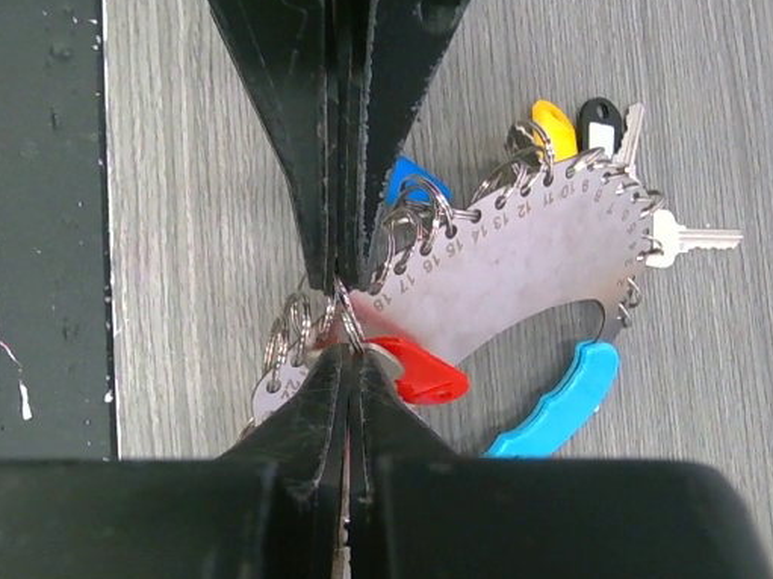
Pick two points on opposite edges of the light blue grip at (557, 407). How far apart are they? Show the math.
Real size ≈ 1.9 cm
Opposite edges: (544, 396), (580, 427)
Size in the image = √((580 − 544)² + (427 − 396)²) = 48 px
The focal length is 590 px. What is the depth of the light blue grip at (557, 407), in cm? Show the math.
Distance = focal length × real size ÷ size in the image = 590 × 1.9 ÷ 48 = 23.4 cm
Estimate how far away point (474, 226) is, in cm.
18.0
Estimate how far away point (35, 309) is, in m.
0.219
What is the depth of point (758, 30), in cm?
26.6
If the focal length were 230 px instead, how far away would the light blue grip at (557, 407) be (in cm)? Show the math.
Distance = focal length × real size ÷ size in the image = 230 × 1.9 ÷ 48 = 9.1 cm
